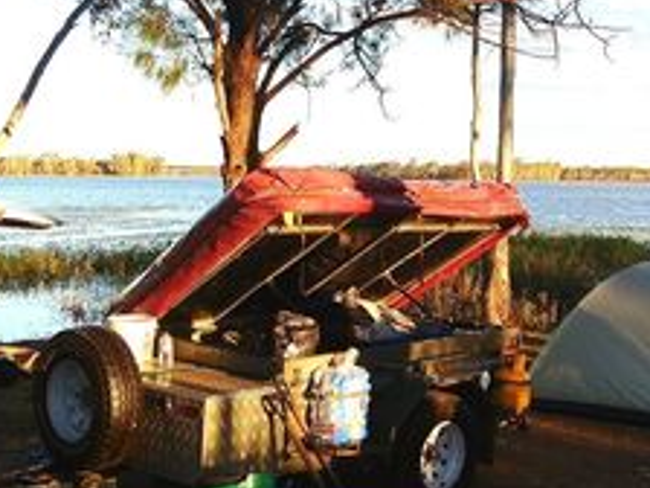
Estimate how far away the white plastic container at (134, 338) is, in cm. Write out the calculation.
Edge pixels: (109, 315), (151, 369)
True span ≈ 37.5 cm
Span in the image = sqrt((151 - 109)^2 + (369 - 315)^2) = 68 px
Focal length ≈ 1380 px
Depth = focal length * true span / span in the image = 1380 * 37.5 / 68 = 761.0 cm
